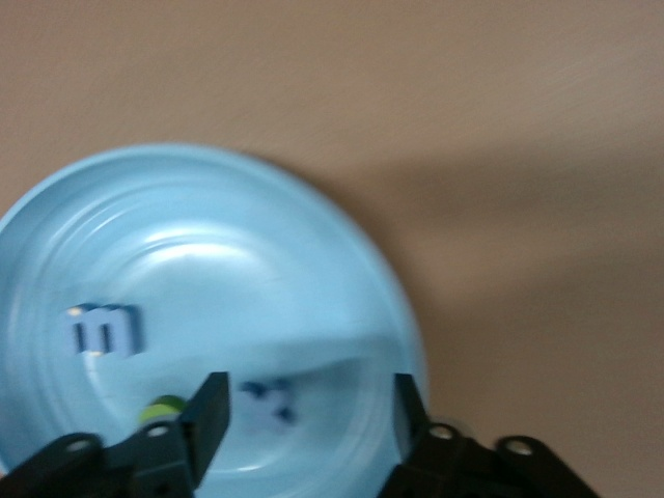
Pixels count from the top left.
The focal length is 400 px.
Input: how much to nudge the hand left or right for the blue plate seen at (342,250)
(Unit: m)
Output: 0.013 to the right
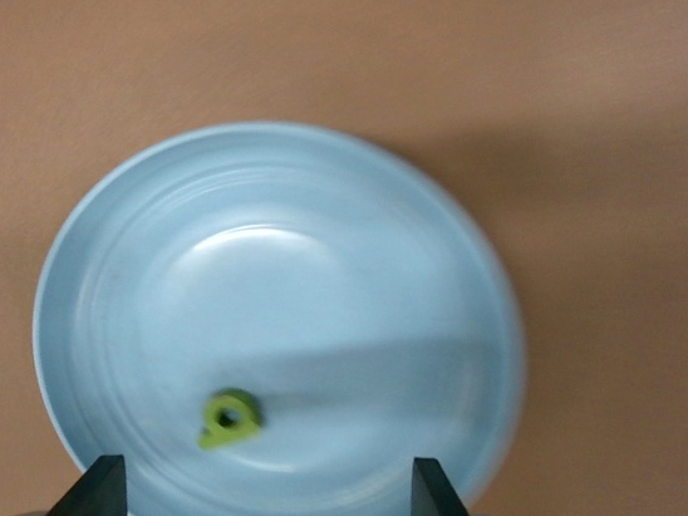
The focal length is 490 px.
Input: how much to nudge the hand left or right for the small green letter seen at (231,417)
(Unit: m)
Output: 0.021 to the left
